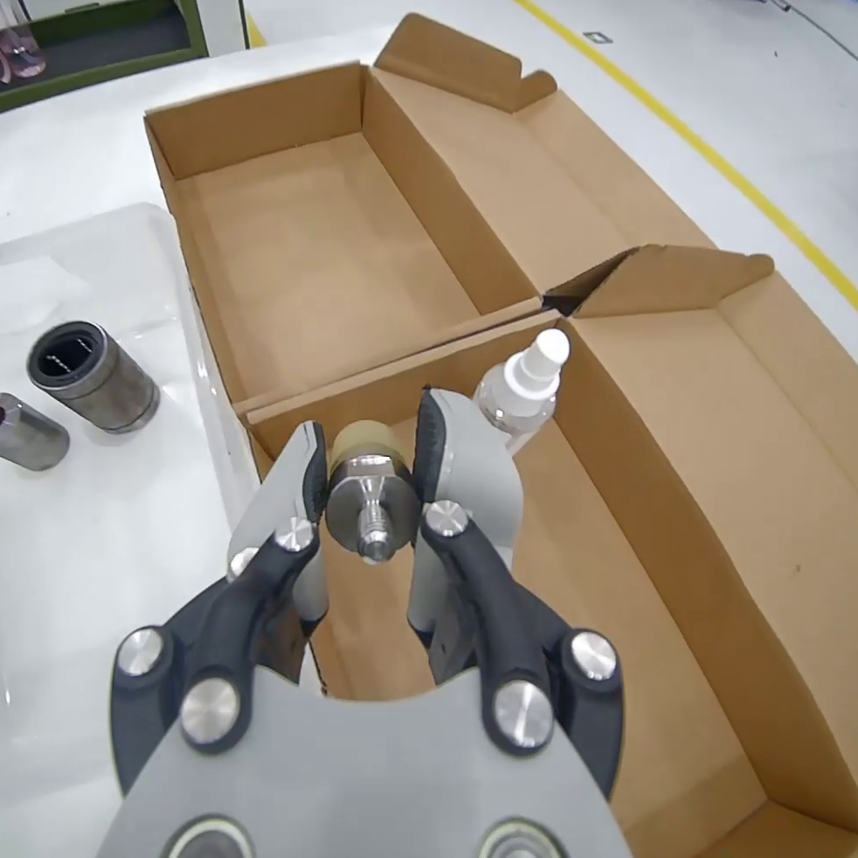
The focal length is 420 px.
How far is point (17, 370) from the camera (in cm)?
32.6
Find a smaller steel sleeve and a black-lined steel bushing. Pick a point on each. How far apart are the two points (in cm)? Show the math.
Smaller steel sleeve: at (13, 431), depth: about 25.6 cm
Black-lined steel bushing: at (91, 377), depth: about 24.7 cm
Offset across the image: about 6.6 cm
Depth offset = 25.6 - 24.7 = 0.9 cm
Distance = sqrt(offset across the image^2 + depth offset^2) = sqrt(6.6^2 + 0.9^2) = 6.7 cm
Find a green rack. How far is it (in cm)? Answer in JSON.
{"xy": [103, 28], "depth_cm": 86.1}
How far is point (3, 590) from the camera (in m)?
0.264
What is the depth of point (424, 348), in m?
0.259
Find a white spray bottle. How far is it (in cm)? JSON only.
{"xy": [526, 384], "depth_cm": 18.7}
